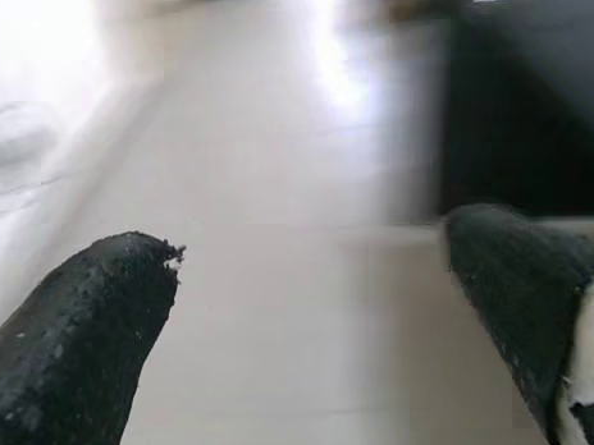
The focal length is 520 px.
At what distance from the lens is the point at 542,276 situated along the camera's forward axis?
0.07 meters

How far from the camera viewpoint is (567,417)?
0.226 ft

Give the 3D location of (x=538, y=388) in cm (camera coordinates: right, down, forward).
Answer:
(3.3, 2.3, 7.4)

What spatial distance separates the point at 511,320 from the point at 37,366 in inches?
2.58

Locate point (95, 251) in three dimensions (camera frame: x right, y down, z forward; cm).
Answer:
(-3.3, 0.5, 8.5)

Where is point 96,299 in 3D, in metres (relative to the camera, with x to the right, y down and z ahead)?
(-0.028, 0.011, 0.074)

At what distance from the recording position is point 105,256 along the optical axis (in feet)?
0.27

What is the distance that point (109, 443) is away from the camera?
7.3cm

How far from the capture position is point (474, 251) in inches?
3.58

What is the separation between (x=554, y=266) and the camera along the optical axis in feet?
0.24

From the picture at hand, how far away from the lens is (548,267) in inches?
2.87

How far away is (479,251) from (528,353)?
20 mm

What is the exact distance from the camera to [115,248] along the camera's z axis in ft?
0.28

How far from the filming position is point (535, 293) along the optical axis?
0.243ft
